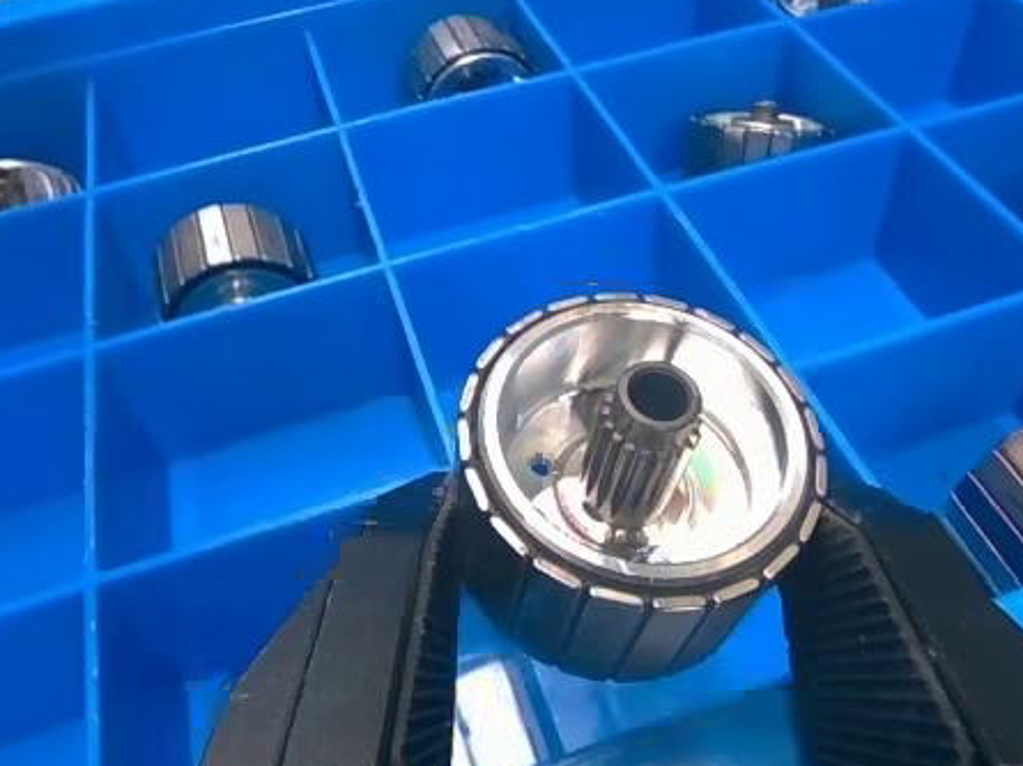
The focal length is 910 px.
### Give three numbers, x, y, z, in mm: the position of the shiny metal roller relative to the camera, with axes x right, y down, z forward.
(11, 6, 81)

